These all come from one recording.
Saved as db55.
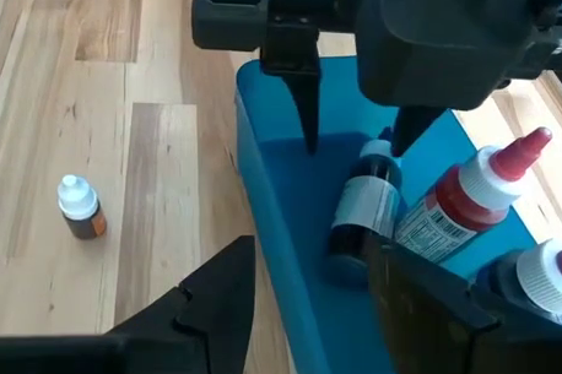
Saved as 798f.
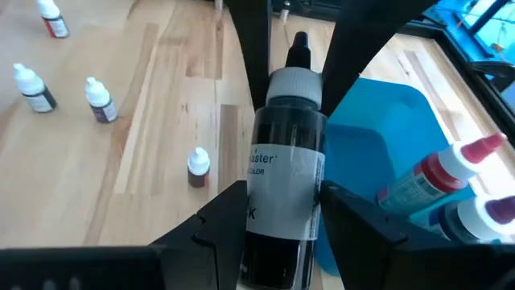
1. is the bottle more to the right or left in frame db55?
Right.
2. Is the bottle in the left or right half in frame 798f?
Left.
